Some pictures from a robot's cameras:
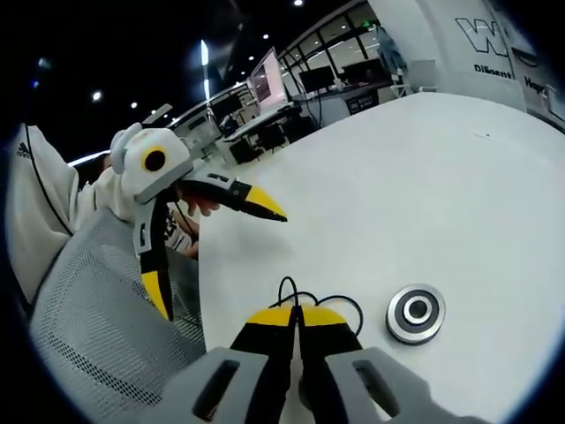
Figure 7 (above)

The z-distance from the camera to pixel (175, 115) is 3955mm.
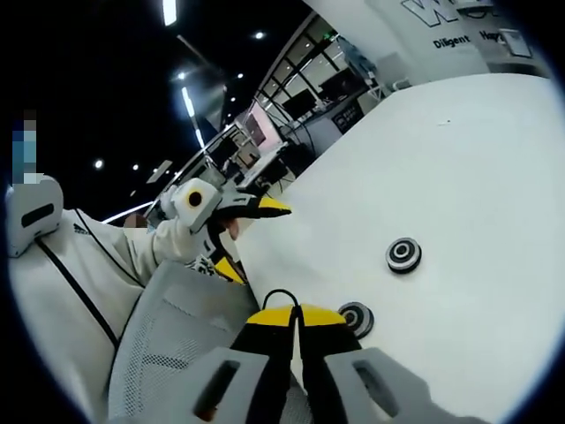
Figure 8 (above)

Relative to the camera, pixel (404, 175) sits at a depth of 297mm.
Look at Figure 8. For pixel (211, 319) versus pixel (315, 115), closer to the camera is pixel (211, 319).
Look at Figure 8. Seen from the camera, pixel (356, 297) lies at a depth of 204mm.
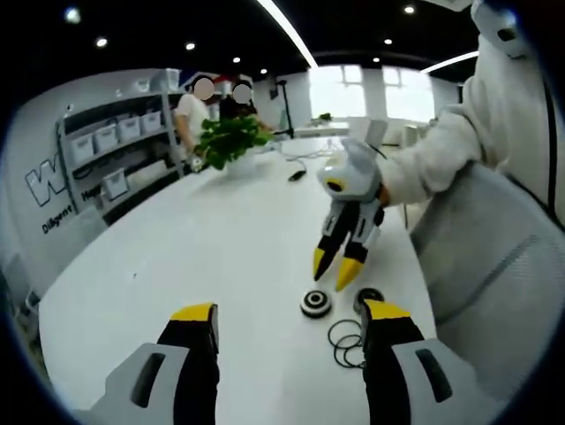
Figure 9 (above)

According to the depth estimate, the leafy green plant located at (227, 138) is 711mm from the camera.
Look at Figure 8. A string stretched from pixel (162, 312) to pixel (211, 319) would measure 82mm.
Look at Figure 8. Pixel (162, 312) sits 202mm from the camera.
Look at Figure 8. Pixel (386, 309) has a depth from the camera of 166mm.
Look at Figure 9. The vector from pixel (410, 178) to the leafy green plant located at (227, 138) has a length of 694mm.
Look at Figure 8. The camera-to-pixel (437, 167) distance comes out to 245mm.
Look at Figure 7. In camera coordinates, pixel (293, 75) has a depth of 3670mm.
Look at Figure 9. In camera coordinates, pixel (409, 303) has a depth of 207mm.
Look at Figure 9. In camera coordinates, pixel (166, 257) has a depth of 380mm.
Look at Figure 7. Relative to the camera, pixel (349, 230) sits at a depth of 193mm.
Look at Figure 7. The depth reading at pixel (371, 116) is 513mm.
